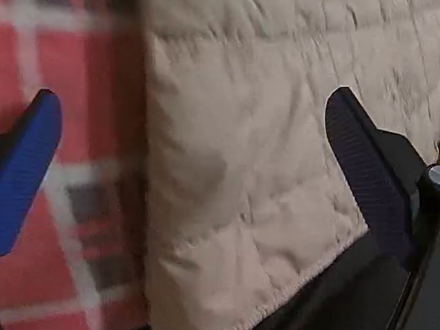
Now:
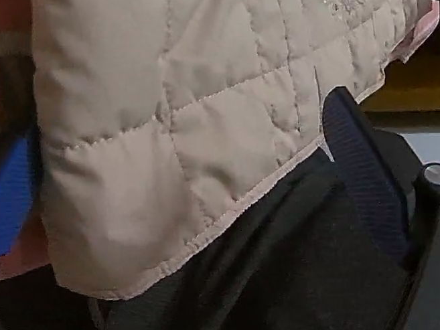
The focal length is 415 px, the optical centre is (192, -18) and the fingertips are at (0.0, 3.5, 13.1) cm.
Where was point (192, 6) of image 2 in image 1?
[271, 128]
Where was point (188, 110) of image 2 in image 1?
[264, 208]
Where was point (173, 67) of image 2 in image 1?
[254, 177]
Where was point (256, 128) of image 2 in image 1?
[320, 215]
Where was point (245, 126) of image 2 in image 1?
[310, 215]
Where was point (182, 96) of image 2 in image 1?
[260, 198]
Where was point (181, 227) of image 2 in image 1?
[254, 297]
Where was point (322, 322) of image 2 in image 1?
out of view
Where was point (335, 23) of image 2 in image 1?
[393, 113]
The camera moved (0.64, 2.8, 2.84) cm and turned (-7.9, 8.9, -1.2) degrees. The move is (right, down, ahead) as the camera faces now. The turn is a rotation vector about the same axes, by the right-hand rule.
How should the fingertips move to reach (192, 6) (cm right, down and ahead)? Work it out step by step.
Match in image 1: (271, 128)
Lens distortion: too large to triangulate
Depth: about 13.7 cm
Right of the camera = (x - centre x) * depth / focal length = (192 - 192) * 13.7 / 415 = 0.0 cm
Down from the camera = (y - centre y) * depth / focal length = (6 - (-18)) * 13.7 / 415 = 0.8 cm
Offset = (right, down, depth) - fingertips = (0.0, 0.8, 13.7) - (0.0, 3.5, 13.1) = (0.0, -2.7, 0.6) cm
If I closed now, would that point be between the fingertips? no
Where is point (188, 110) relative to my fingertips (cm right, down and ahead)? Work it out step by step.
Match in image 1: (264, 208)
Lens distortion: too large to triangulate
Depth: about 13.0 cm
Right of the camera = (x - centre x) * depth / focal length = (188 - 192) * 13.0 / 415 = -0.1 cm
Down from the camera = (y - centre y) * depth / focal length = (110 - (-18)) * 13.0 / 415 = 4.0 cm
Offset = (right, down, depth) - fingertips = (-0.1, 4.0, 13.0) - (0.0, 3.5, 13.1) = (-0.1, 0.5, -0.1) cm
If I closed now, would that point be between the fingertips? yes
